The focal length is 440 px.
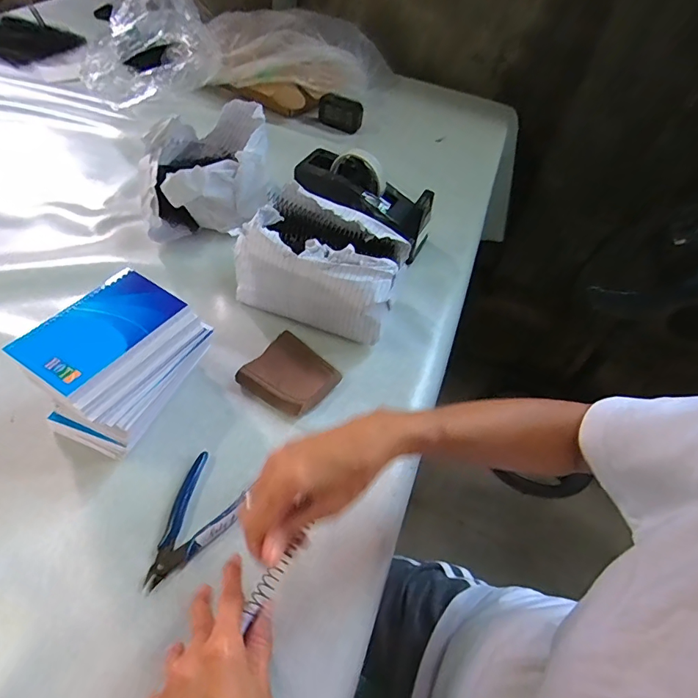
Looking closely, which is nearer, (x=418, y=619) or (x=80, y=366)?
(x=80, y=366)

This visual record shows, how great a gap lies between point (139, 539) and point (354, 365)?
27.7cm

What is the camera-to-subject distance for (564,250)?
1.511 meters

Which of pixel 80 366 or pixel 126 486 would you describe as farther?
pixel 126 486

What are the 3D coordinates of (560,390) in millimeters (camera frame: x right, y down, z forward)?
(856, 169, 1790)

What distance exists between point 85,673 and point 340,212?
50.1 centimetres

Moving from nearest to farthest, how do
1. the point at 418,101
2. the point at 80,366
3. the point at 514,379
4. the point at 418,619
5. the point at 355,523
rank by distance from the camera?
the point at 80,366 < the point at 355,523 < the point at 418,619 < the point at 418,101 < the point at 514,379

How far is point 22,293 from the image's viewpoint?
543 millimetres

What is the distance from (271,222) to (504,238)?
1.162 m

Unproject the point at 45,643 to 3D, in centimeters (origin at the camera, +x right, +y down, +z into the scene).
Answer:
(-22.8, 22.1, 33.2)

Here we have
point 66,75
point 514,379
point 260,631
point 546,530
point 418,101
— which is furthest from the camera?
point 514,379

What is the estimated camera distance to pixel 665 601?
242 millimetres

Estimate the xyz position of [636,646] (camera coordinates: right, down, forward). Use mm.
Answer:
(159, 164, 244)

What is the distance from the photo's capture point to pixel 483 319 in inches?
63.27

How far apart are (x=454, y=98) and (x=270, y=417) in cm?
101.1

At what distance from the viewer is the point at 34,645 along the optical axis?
33.0 cm

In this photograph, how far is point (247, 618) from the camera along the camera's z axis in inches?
11.21

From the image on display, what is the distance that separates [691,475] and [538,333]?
4.415 ft

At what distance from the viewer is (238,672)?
0.239 m

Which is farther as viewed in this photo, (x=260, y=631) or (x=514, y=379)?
(x=514, y=379)

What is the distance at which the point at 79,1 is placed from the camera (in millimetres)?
1217

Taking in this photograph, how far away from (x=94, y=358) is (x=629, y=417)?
1.384 ft

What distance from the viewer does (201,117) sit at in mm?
883
